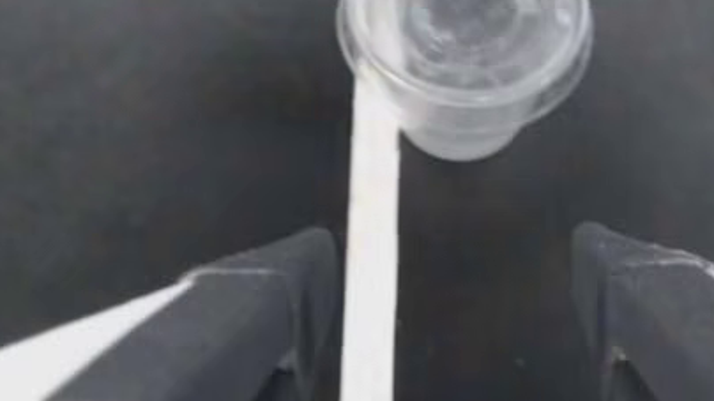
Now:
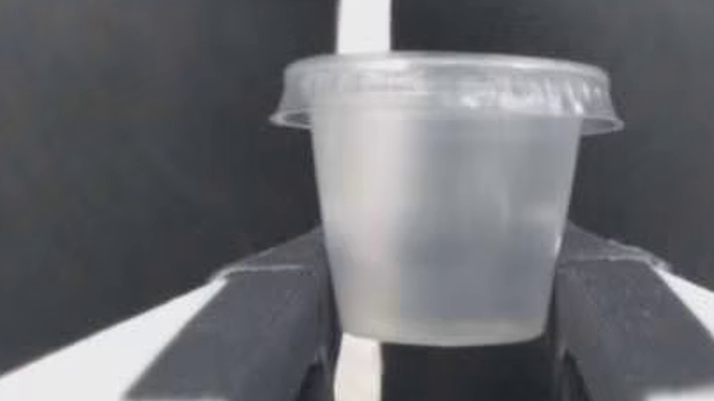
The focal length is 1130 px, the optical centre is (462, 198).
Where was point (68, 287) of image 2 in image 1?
[154, 100]
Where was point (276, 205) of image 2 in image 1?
[317, 42]
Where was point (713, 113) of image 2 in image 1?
out of view
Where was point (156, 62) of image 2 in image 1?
out of view
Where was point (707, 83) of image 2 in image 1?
out of view
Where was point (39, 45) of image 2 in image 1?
out of view
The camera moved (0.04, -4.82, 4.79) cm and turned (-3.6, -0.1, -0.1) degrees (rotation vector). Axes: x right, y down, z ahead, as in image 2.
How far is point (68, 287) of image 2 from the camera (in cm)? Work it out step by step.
Same point in image 1: (154, 100)
Lens distortion: small
With the camera's turn undone = (154, 100) rotated by (3.6, 0.1, 0.1) degrees = (154, 28)
Parallax in y = 28 - 287 = -259 px
Pixels from centre = 28 - 198 = -170 px
Depth = (focal length · move down - pixels from centre · move ahead) / parallax = (1130 · (-4.82) - (-170) · 4.79) / (-259) = (-5446.6 - (-814.3)) / (-259) = -4632.3 / (-259) = 17.9 cm
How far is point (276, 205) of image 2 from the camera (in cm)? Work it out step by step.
Same point in image 1: (317, 42)
Lens distortion: small
With the camera's turn undone = (317, 42) rotated by (3.6, 0.1, 0.1) degrees = (318, -31)
Parallax in y = -31 - 205 = -236 px
Pixels from centre = -31 - 198 = -229 px
Depth = (focal length · move down - pixels from centre · move ahead) / parallax = (1130 · (-4.82) - (-229) · 4.79) / (-236) = (-5446.6 - (-1096.91)) / (-236) = -4349.69 / (-236) = 18.4 cm
